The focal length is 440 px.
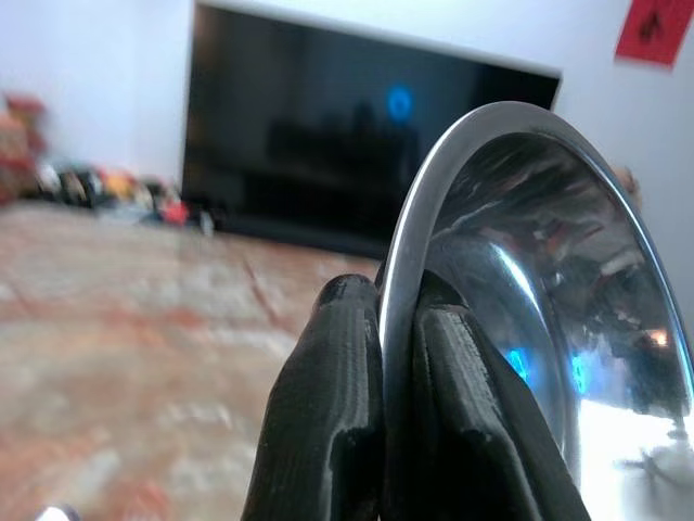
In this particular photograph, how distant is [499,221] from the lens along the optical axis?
6.38 inches

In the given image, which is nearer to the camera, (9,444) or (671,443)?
(671,443)

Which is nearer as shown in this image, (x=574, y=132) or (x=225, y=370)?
(x=574, y=132)

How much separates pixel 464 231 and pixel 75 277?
2.037 feet

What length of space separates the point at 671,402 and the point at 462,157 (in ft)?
0.487

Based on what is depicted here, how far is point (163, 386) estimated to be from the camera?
1.387ft

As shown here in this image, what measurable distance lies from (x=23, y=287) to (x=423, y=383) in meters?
0.649

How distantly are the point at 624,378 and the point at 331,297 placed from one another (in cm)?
16.3

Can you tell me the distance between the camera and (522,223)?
167mm

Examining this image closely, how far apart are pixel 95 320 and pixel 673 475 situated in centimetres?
54.4

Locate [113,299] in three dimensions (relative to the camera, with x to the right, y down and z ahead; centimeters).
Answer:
(-30.6, 5.0, 56.5)

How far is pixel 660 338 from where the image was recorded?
176 millimetres

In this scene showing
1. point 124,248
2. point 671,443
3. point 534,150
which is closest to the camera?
point 534,150

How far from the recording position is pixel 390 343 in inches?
2.95

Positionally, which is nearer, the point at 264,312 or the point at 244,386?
the point at 244,386

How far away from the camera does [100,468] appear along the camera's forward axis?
324 mm

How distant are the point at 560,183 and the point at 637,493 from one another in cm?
12.2

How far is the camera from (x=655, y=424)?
0.174 meters

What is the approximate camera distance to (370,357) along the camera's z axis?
0.210ft

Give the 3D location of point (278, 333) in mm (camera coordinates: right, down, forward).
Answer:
(-91, 93, 558)

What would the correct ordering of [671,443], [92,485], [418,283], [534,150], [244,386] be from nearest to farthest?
[418,283] < [534,150] < [671,443] < [92,485] < [244,386]

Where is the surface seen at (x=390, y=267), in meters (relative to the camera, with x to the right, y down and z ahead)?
(0.008, 0.001, 0.082)

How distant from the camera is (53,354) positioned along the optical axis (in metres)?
0.440
